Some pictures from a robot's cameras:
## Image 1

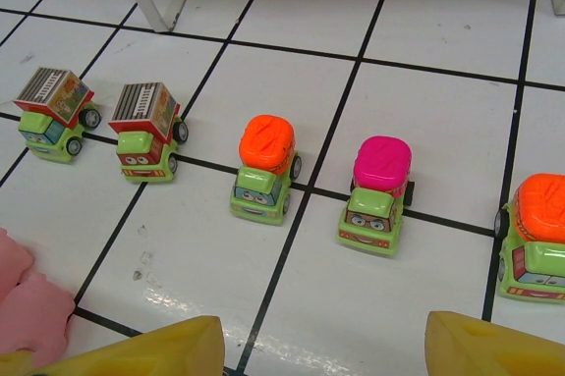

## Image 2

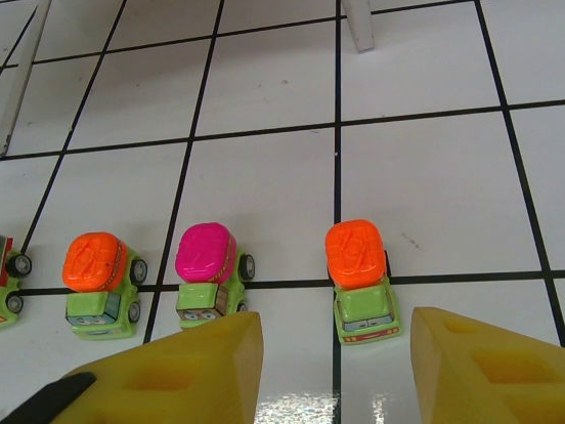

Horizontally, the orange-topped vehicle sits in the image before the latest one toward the right.
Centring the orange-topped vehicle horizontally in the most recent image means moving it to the right.
